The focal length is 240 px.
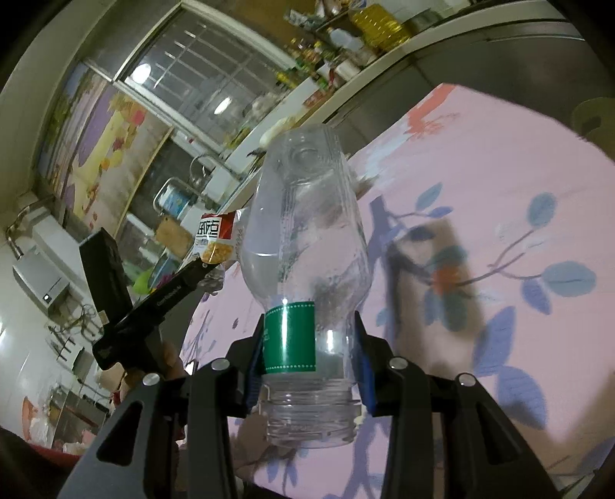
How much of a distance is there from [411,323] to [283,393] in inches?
5.57

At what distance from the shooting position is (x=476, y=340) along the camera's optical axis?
0.130m

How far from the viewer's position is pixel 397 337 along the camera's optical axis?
186 millimetres

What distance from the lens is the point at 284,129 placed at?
966mm

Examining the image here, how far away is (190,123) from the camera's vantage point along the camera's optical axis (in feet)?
3.750

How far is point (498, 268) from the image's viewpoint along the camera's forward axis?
0.459 ft

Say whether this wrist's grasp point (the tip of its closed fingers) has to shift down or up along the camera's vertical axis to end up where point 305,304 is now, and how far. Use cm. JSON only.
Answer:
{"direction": "up", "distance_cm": 2.0}

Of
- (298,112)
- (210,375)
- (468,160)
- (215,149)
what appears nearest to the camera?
(210,375)

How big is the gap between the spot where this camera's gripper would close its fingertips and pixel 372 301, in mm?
119

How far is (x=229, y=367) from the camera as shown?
76 millimetres

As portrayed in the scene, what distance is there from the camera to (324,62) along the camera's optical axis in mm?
942

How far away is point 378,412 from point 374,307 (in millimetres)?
164

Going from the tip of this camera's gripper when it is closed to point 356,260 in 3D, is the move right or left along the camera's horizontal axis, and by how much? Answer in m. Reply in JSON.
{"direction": "right", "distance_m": 0.020}

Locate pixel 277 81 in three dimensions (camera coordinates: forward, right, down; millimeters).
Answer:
(1051, -181, -1029)

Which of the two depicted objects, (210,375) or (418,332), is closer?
(210,375)

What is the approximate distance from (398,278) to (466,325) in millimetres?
88

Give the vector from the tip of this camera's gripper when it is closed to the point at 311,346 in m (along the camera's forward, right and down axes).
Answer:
(-0.044, 0.000, -0.005)

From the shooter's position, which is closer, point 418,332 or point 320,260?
point 320,260

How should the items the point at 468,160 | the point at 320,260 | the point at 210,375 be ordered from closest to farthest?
the point at 210,375 → the point at 320,260 → the point at 468,160

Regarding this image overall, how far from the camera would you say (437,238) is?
0.204 meters

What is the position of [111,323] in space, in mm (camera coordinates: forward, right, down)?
(141, -166, 52)

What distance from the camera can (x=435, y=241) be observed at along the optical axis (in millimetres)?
205

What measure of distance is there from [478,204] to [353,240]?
0.547 feet

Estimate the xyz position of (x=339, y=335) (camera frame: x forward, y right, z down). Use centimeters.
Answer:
(9.3, 1.2, 3.0)

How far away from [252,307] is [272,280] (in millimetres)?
372

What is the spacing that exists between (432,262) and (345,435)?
0.171 m

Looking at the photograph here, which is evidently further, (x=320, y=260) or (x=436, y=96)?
(x=436, y=96)
